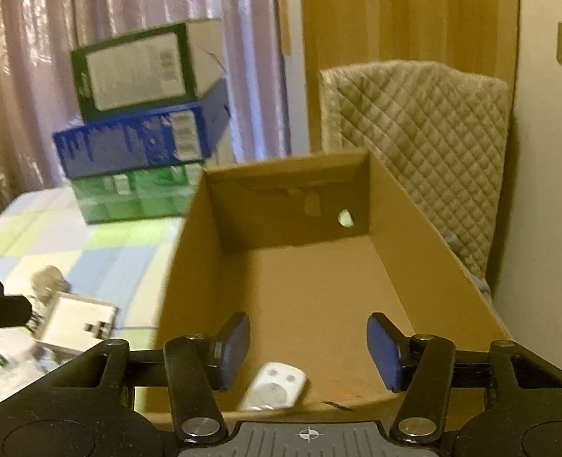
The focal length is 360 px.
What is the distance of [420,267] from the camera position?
1.038ft

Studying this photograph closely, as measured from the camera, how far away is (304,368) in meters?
0.34

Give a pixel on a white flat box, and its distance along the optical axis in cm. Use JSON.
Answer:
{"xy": [76, 325], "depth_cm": 39.0}

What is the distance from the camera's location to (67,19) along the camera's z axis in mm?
1214

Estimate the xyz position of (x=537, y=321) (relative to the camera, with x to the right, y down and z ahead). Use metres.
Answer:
(0.609, 0.223, 0.709)

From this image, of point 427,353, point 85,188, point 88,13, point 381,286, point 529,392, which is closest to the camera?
point 529,392

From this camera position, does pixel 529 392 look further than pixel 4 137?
No

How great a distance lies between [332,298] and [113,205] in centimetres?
41.5

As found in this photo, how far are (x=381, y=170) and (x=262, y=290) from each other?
198mm

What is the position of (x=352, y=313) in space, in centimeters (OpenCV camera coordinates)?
(7.8, 9.3, 39.1)

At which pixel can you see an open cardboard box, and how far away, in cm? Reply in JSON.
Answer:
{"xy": [290, 187], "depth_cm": 45.6}

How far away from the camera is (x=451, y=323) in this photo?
0.26 meters

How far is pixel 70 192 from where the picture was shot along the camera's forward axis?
0.77 m

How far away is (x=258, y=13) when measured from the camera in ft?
4.31

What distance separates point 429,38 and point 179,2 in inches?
42.47

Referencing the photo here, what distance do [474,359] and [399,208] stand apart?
0.966 ft

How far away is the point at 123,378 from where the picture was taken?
0.242ft

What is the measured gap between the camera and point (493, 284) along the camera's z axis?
921 millimetres

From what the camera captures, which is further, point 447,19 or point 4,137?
point 4,137

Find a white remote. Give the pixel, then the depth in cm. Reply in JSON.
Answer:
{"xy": [274, 392], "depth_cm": 28.9}
